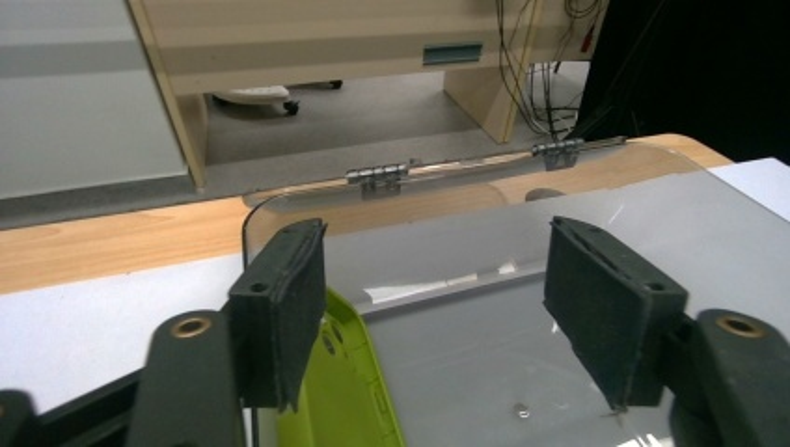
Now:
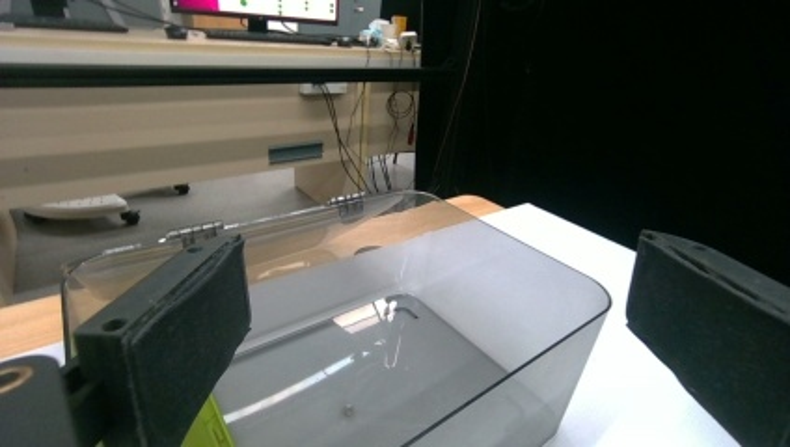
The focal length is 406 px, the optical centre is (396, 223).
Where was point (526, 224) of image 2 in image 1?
[769, 190]
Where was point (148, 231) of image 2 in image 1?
[304, 123]
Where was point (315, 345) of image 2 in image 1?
[485, 311]
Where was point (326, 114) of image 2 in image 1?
[493, 10]
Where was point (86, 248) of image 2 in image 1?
[256, 133]
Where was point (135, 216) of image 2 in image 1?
[294, 107]
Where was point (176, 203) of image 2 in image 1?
[329, 97]
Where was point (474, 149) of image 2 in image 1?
[671, 65]
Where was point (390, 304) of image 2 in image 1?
hidden
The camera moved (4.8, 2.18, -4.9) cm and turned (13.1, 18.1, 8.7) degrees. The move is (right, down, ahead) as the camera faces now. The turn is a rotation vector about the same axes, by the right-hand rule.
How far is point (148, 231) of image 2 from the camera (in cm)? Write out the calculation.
In image 1: (304, 123)
Lens distortion: small
Without the rotation = (304, 123) rotated by (-13.1, -18.1, -8.7) degrees = (149, 238)
Disparity in y = 238 − 231 = 7 px, too small to triangulate
Estimated depth ≈ 162.0 cm
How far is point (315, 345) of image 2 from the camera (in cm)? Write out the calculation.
In image 1: (485, 311)
Lens distortion: small
Without the rotation = (485, 311) rotated by (-13.1, -18.1, -8.7) degrees = (377, 406)
Disparity in x = 377 − 315 = 62 px
Pixels from centre = 377 − 396 = -19 px
Depth = (focal length × move right − pixels from centre × move ahead) / disparity = (406 × 4.8 − (-19) × (-4.9)) / 62 = (1948.8 − 93.1) / 62 = 1855.7 / 62 = 29.9 cm
